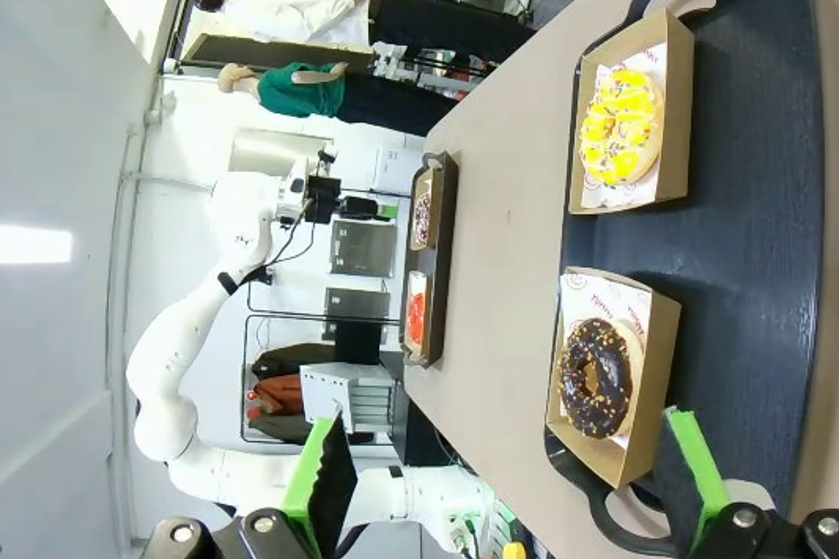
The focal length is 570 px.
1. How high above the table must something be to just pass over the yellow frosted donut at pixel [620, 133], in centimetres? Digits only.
4.2
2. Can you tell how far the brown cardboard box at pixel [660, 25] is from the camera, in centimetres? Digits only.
37.6
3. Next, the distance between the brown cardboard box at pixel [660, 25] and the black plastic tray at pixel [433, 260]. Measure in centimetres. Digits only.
72.4
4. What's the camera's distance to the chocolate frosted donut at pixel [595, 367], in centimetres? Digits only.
42.7
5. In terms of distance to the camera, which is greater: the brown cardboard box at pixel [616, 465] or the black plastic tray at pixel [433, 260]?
black plastic tray
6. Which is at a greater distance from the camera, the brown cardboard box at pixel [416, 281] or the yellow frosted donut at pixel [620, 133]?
brown cardboard box
